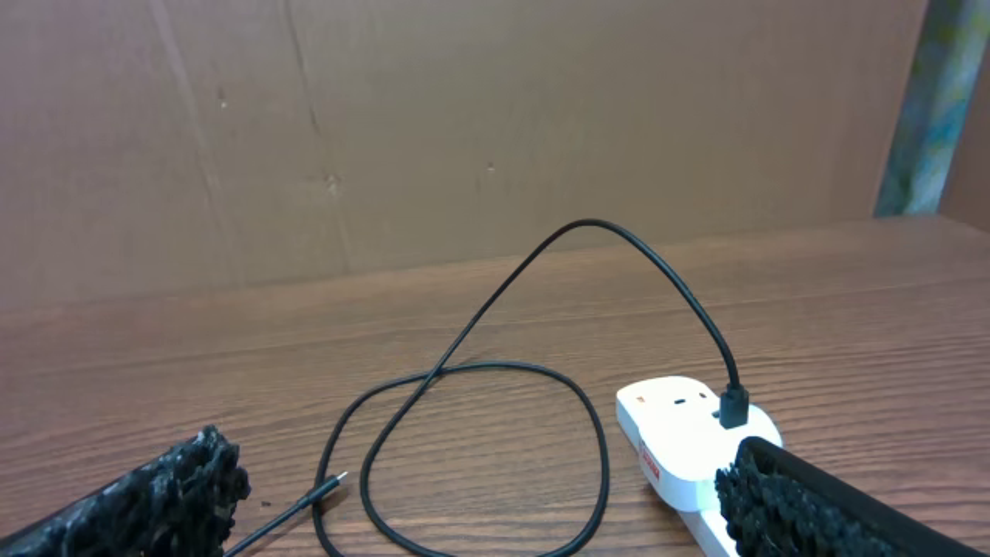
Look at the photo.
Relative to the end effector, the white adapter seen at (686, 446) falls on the right.
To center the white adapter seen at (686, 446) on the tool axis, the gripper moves 3.9 in to the right and 4.6 in down.
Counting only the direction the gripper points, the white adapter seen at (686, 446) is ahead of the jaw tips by 5.0 in.
